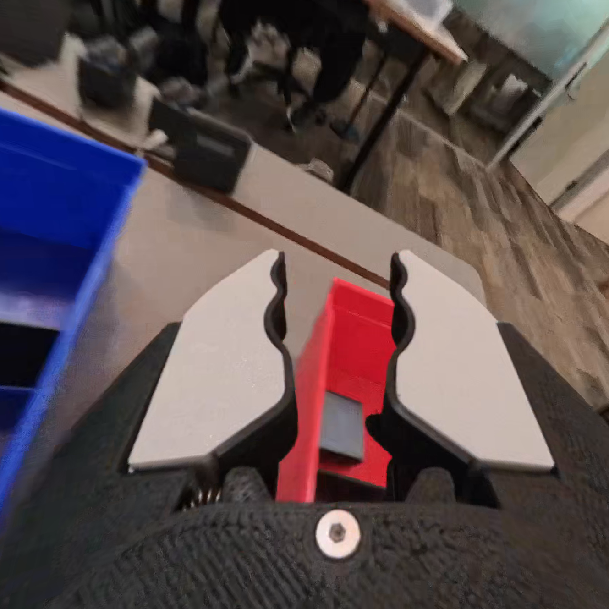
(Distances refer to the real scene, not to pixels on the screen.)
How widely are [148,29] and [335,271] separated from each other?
1.909m

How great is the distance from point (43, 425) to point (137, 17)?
2042mm

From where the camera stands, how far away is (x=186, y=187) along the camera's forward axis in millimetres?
447

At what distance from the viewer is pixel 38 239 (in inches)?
13.14

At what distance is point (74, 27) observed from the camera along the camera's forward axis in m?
1.734

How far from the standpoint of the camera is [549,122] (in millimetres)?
3254

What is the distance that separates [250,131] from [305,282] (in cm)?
185.1

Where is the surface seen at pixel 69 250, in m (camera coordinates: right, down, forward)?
(-0.197, -0.050, 0.339)

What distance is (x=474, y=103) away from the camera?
383.6cm

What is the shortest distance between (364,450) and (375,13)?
5.481ft

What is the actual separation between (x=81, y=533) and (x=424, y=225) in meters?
2.393

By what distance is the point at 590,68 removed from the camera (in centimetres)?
286.4

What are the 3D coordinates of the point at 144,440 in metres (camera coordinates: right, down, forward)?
(-0.027, 0.023, 0.071)

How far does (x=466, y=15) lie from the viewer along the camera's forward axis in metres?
2.808

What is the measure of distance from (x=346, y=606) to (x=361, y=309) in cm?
27.9

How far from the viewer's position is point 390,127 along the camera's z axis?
10.134 feet

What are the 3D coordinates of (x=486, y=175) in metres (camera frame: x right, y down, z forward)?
(1.884, -1.331, 3.481)

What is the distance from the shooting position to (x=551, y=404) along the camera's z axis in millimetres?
69
